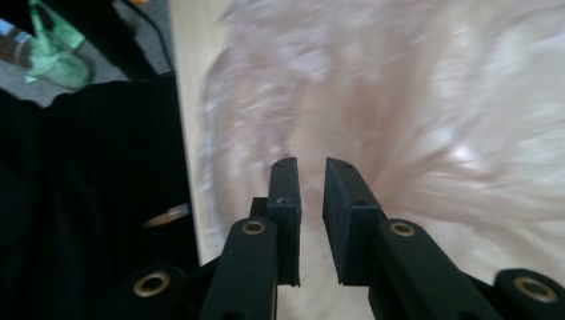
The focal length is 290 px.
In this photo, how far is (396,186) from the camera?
0.741 ft

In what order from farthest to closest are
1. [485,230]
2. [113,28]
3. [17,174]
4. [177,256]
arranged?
[113,28] → [177,256] → [17,174] → [485,230]

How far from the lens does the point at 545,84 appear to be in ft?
0.736

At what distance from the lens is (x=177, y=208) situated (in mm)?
359

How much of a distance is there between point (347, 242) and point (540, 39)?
10.69 inches

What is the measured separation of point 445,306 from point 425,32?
0.253m

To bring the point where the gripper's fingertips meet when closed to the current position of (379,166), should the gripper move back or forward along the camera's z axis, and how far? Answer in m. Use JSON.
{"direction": "forward", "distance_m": 0.117}

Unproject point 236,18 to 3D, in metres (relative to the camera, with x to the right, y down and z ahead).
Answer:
(-0.043, -0.135, 0.274)

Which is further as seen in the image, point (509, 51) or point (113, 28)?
point (113, 28)

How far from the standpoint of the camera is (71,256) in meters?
0.266

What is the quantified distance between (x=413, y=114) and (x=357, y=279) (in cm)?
19.0

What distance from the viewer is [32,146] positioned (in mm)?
275

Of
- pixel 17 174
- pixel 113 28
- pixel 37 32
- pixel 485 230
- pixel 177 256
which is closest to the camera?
pixel 485 230

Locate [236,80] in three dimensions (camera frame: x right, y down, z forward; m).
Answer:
(-0.041, -0.071, 0.259)

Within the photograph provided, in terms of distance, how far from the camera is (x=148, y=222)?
0.347 meters

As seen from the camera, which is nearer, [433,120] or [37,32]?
[433,120]

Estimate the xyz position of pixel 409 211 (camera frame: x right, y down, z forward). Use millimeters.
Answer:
(98, 39, 221)

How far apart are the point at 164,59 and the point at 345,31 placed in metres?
0.987

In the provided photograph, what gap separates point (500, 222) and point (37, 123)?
437mm

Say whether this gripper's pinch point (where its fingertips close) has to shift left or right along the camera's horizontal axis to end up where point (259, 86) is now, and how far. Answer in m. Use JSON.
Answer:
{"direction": "left", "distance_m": 0.029}

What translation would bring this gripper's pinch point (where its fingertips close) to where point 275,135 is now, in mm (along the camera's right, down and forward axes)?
(-15, -27, 133)

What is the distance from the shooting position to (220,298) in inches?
1.96

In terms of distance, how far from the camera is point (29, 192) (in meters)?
0.255

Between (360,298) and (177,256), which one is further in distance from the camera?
(177,256)

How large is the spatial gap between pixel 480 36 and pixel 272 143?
0.634ft

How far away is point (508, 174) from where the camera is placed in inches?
8.51

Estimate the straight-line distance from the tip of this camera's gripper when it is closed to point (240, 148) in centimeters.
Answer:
14.2
